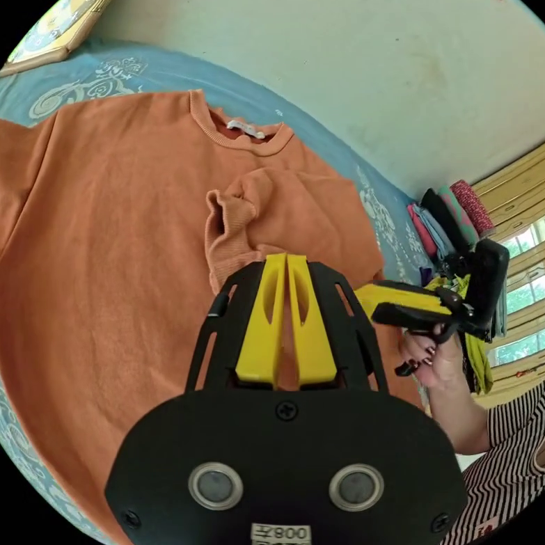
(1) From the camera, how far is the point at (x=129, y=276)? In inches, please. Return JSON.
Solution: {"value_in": 6.1}
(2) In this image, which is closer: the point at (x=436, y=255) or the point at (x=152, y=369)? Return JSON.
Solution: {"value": "point at (x=152, y=369)"}
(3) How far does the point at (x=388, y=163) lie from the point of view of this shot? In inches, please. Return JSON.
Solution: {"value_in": 33.3}
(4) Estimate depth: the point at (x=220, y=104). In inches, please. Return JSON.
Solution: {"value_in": 11.6}
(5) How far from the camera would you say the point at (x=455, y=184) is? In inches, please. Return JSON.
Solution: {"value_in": 31.2}
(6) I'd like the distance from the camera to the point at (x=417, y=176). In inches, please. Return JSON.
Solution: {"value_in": 37.4}
